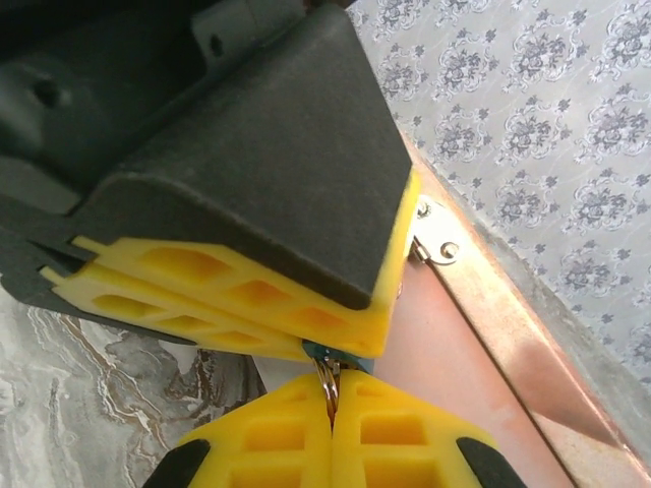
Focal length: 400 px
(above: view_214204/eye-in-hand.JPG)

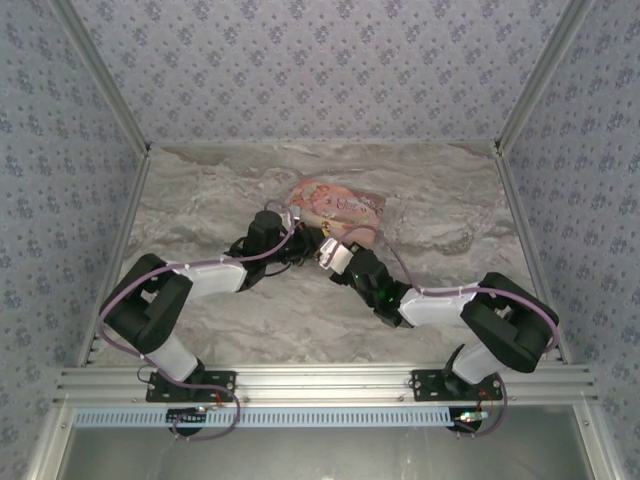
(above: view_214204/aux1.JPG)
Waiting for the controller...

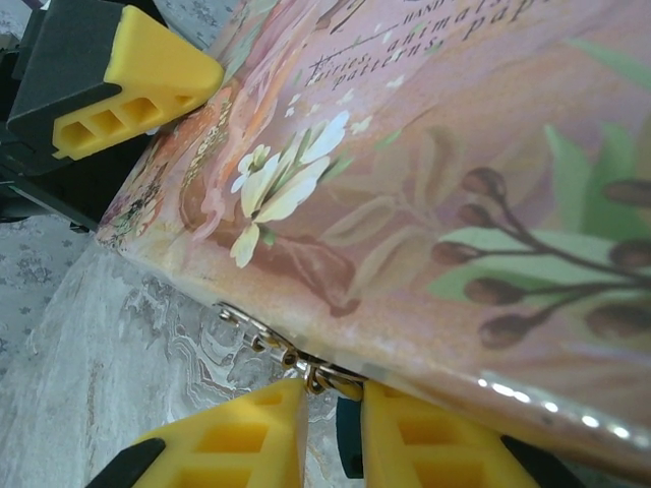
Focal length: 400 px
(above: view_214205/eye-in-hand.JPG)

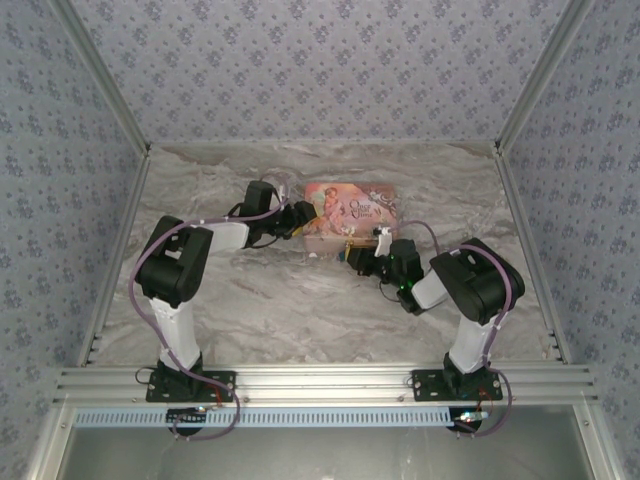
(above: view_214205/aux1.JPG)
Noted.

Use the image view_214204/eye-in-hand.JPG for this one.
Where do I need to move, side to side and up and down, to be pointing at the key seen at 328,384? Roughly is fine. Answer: left 1 mm, up 10 mm
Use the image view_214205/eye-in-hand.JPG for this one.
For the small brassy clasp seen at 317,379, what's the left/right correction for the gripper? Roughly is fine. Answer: left 3 mm
